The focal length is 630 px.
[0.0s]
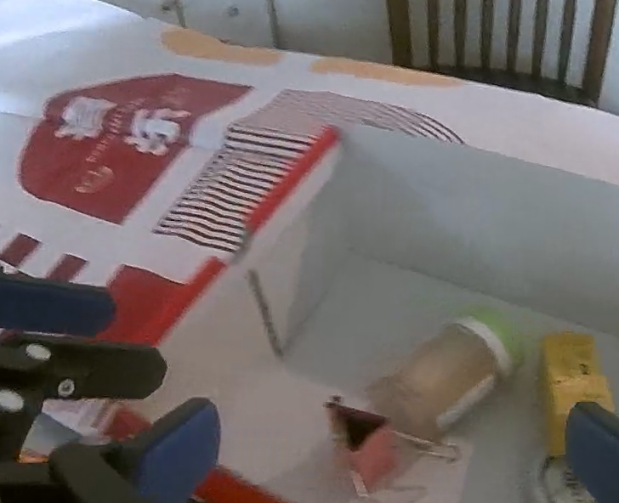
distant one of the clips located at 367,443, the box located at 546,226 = the box
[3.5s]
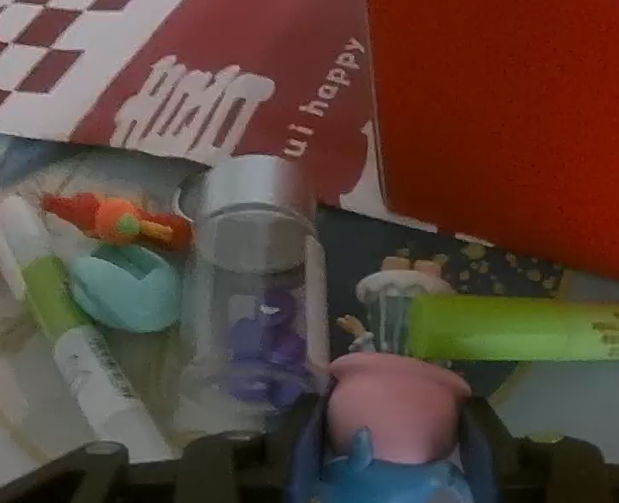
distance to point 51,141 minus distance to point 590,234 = 9.6 centimeters
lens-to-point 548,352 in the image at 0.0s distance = 32.8 centimeters
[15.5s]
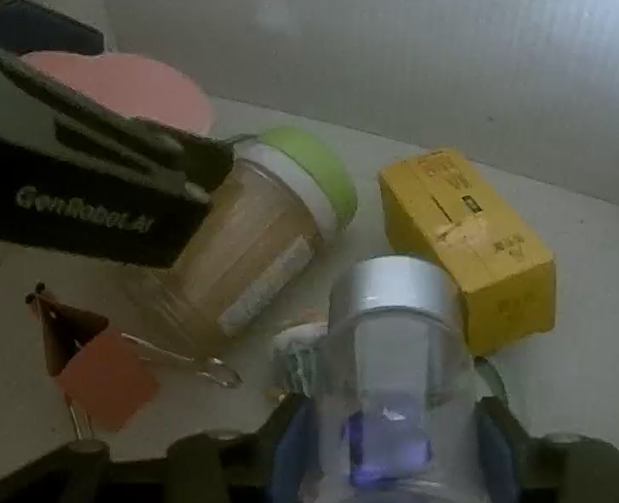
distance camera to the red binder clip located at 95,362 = 17.8 centimeters
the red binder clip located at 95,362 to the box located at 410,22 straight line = 15.9 centimeters
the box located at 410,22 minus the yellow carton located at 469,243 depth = 3.4 centimeters
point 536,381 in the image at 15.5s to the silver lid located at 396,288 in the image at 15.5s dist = 9.4 centimeters
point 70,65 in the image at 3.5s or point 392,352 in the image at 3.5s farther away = point 70,65 in the image at 3.5s
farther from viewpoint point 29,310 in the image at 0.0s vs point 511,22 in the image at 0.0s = point 511,22 in the image at 0.0s
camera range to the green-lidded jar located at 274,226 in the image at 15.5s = 20.7 centimeters
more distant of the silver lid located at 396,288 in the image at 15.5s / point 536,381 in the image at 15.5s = point 536,381 in the image at 15.5s
